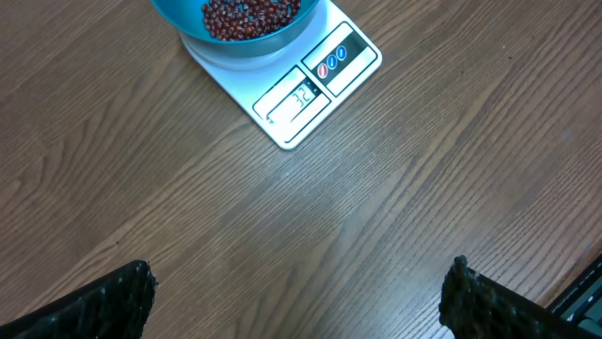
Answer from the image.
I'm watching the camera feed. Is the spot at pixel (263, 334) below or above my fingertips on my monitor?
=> below
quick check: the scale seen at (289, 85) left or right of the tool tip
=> left
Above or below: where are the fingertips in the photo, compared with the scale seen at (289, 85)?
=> below
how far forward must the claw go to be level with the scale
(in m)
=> 0.264 m
